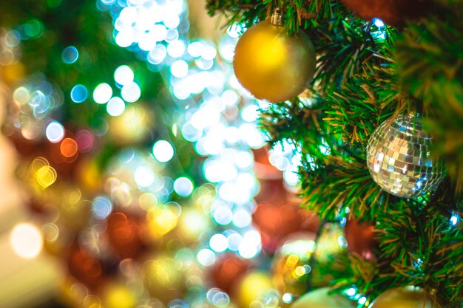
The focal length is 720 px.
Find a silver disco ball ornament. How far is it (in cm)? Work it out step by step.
Location: (403, 157)
Opposite edges: (385, 121), (421, 193)
Apparent size = √((421 − 385)² + (193 − 121)²) = 80 px
Real size ≈ 5.7 cm
Distance = focal length × real size / apparent size = 720 × 5.7 / 80 = 51.3 cm
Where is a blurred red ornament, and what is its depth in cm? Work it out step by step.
Location: (281, 222)
Opposite edges: (256, 227), (316, 217)
Apparent size = √((316 − 256)² + (227 − 217)²) = 61 px
Real size ≈ 8.3 cm
Distance = focal length × real size / apparent size = 720 × 8.3 / 61 = 98.0 cm
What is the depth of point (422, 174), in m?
0.50
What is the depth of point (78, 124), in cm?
93.7
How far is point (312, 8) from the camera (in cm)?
51.8
